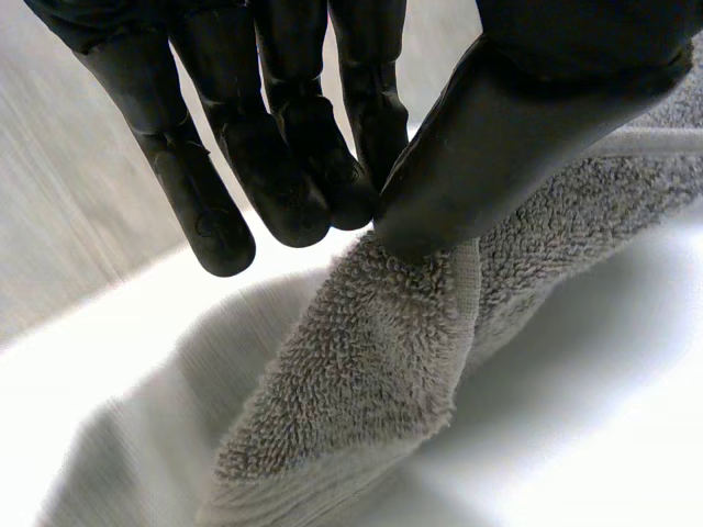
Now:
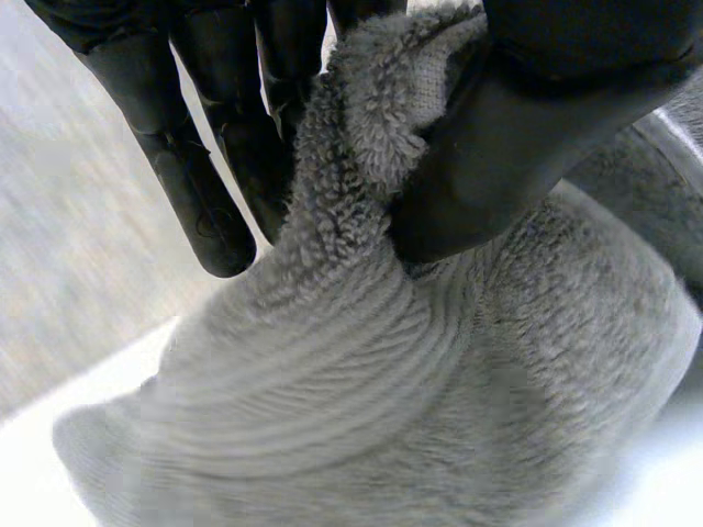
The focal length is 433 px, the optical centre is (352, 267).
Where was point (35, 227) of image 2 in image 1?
out of view
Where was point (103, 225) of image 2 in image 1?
out of view
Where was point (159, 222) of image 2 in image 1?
[8, 238]
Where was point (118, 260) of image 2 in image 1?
out of view
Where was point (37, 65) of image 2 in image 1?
out of view
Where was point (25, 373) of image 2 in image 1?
out of view
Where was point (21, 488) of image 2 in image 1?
out of view
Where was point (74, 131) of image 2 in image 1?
out of view
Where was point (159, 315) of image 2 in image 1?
[14, 330]
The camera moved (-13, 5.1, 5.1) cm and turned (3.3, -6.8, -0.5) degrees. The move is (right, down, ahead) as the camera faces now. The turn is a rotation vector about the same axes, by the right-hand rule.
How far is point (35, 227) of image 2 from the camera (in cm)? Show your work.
Same point in image 1: out of view, so can't triangulate
Depth: about 48.6 cm
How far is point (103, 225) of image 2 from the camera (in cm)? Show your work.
Same point in image 1: out of view, so can't triangulate
Depth: about 52.4 cm
